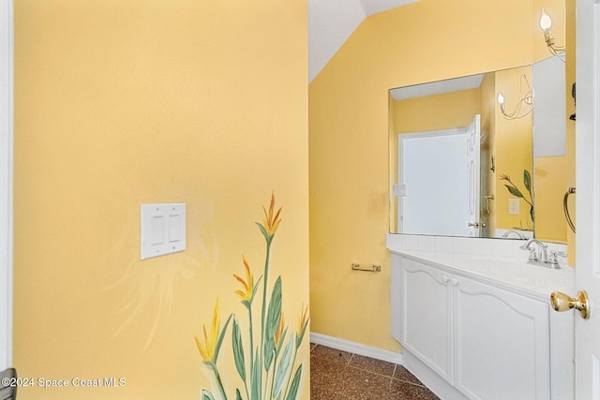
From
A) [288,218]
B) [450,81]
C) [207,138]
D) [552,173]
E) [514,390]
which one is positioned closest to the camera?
[207,138]

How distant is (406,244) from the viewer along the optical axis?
2162 millimetres

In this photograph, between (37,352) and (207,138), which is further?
(207,138)

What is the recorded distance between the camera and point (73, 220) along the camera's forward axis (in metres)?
0.46

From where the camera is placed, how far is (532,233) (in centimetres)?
179

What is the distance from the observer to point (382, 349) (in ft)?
7.27

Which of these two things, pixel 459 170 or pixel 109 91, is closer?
pixel 109 91

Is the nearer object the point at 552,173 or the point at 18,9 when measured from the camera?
the point at 18,9

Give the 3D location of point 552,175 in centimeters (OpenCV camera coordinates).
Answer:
(156, -15, 171)

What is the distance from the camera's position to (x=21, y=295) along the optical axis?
393 millimetres

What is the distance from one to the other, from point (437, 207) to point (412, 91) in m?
0.93

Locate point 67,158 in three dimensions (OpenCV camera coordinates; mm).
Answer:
(-377, -67, 450)

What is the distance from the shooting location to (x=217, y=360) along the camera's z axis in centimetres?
74

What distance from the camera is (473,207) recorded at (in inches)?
78.4

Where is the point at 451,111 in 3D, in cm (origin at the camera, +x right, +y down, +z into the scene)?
(115, -68, 210)

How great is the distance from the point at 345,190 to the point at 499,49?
1453 millimetres

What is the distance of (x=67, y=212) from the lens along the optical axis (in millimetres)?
450

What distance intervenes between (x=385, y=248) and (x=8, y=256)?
2.18 meters

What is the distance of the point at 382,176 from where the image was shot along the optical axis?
7.38 feet

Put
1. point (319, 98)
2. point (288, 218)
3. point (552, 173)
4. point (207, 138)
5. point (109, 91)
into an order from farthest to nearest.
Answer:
point (319, 98) > point (552, 173) > point (288, 218) > point (207, 138) > point (109, 91)

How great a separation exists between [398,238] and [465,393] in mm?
1020

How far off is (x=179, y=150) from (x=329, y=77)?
2.13 meters

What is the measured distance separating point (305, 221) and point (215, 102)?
643mm
